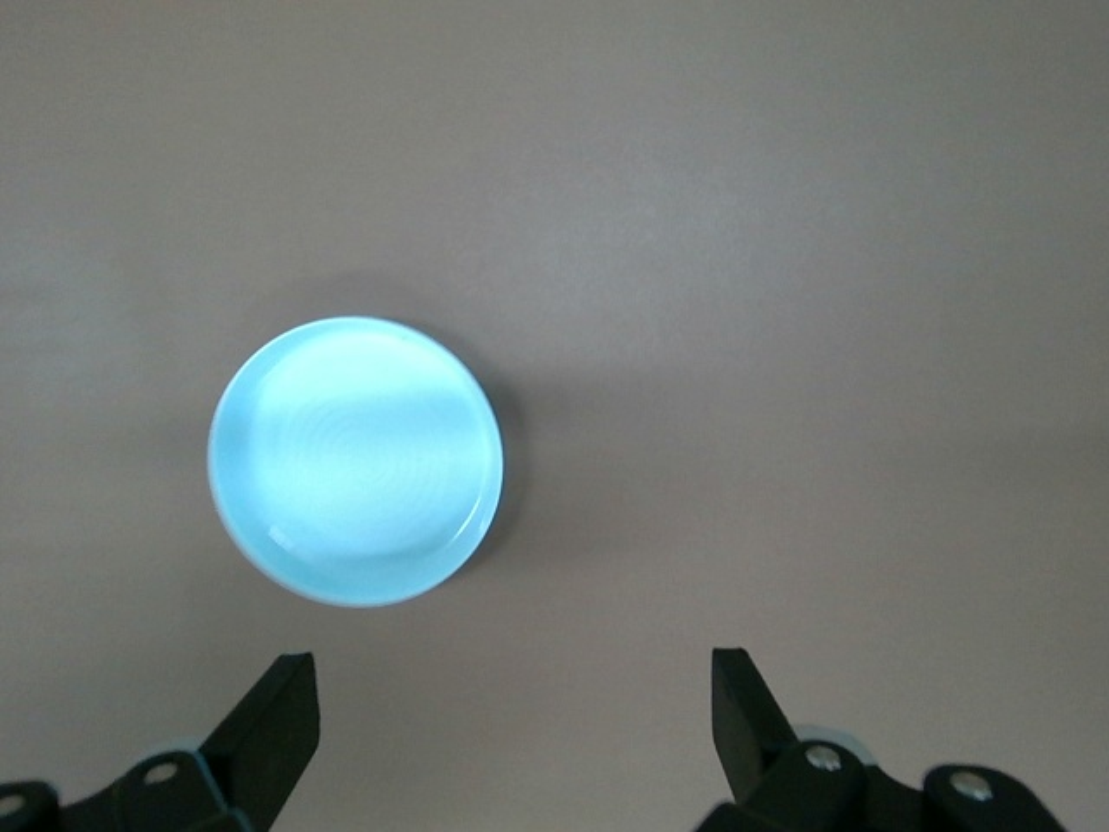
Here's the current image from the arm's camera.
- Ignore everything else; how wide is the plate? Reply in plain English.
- It's about 0.185m across.
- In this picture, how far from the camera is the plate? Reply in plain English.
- It's roughly 0.436m from the lens.
